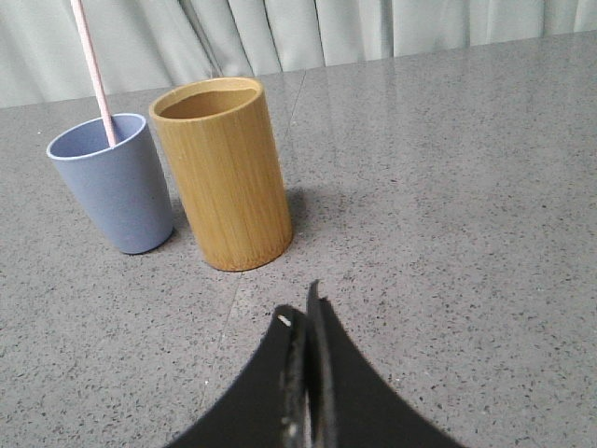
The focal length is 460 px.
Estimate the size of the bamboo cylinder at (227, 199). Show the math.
Actual size ≈ 15.0 cm
Edge pixels: (202, 82), (242, 270)
Size in pixels = √((242 − 202)² + (270 − 82)²) = 192 px
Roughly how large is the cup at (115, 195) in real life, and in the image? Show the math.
Actual size ≈ 11.9 cm
Edge pixels: (91, 121), (134, 253)
Size in pixels = √((134 − 91)² + (253 − 121)²) = 139 px
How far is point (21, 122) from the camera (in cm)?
77.3
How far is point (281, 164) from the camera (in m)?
0.502
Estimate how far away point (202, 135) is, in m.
0.299
